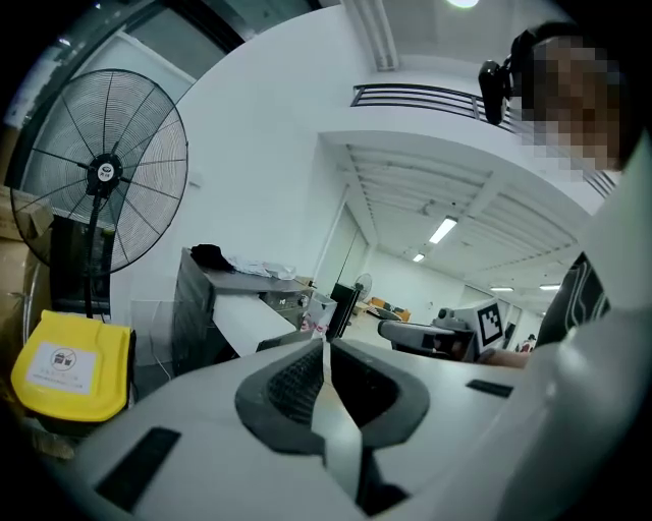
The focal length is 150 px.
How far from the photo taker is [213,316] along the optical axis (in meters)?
0.412

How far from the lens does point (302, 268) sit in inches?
90.01

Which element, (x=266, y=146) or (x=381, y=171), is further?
(x=381, y=171)

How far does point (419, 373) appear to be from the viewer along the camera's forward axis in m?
0.052

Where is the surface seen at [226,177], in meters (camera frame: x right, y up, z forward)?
(-0.727, 0.624, 0.928)

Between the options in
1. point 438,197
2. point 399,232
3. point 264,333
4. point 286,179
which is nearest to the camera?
point 264,333

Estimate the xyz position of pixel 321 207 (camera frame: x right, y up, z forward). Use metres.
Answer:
(-0.067, 0.813, 2.175)

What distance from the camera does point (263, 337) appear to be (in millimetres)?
336

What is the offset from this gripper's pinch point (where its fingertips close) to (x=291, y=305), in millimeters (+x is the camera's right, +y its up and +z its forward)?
(-178, -164, 632)

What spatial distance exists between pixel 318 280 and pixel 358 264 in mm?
2658

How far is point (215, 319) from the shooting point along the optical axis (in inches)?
16.06

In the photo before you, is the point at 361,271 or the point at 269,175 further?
the point at 361,271

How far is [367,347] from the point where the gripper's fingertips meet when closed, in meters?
0.026

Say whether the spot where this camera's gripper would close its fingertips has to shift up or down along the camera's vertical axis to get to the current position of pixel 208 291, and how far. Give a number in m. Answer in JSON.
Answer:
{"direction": "down", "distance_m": 0.040}

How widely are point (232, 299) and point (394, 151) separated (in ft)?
7.776

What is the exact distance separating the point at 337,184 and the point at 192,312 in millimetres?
2497

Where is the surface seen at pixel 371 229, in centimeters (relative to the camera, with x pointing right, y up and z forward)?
(143.4, 104.7, 470.3)

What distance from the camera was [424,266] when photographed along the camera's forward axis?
211.21 inches

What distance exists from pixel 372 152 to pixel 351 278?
4126mm

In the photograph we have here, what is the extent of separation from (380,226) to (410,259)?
2.203m

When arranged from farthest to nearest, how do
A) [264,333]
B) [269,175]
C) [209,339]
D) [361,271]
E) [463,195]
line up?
[361,271], [463,195], [269,175], [209,339], [264,333]

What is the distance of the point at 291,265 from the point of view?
2.037m

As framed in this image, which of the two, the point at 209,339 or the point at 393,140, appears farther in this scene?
the point at 393,140

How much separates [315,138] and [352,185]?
4.434ft

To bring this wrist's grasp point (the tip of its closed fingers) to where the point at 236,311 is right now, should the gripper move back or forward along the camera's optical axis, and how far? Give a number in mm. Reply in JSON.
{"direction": "forward", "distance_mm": 289}

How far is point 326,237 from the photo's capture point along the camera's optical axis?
2.633 metres

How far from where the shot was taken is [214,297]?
0.410m
